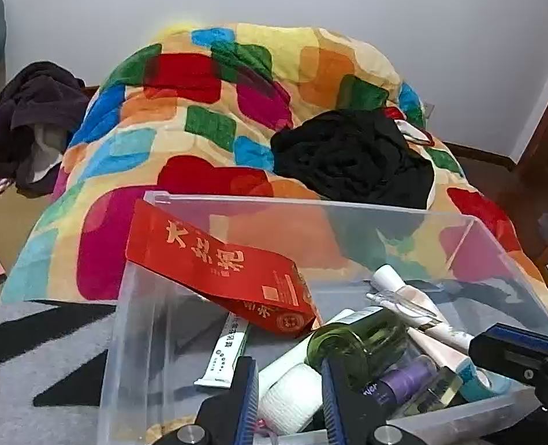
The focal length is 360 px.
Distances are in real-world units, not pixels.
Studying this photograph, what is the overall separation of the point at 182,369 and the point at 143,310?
5.6cm

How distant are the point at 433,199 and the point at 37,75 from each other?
97.4 centimetres

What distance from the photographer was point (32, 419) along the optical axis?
14.2 centimetres

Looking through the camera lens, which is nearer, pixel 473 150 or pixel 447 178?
pixel 447 178

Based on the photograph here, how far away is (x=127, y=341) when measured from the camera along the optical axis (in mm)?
133

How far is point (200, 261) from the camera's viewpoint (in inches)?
7.90

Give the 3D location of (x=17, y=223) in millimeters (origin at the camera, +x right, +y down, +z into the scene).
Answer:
(-550, -21, 617)

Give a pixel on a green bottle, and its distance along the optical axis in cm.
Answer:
(363, 339), 17.4 cm

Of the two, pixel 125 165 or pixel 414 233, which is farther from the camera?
pixel 125 165

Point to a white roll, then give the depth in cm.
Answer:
[294, 396], 15.4 cm

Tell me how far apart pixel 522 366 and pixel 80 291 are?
0.366m

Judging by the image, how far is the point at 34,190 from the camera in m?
0.696

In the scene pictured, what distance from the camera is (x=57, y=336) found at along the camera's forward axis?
0.198m

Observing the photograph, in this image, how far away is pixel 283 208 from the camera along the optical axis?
0.234 meters

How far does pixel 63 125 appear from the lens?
2.235 ft

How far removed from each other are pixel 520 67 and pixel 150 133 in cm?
218.8

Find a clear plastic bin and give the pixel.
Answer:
(311, 211)

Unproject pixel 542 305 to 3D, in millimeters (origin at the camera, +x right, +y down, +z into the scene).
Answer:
(181, 49, 185)

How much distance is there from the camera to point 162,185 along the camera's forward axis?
17.01 inches

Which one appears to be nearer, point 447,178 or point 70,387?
point 70,387

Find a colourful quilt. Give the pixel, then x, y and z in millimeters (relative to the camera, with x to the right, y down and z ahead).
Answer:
(236, 96), at (-77, -260, 692)

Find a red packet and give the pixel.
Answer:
[219, 269]
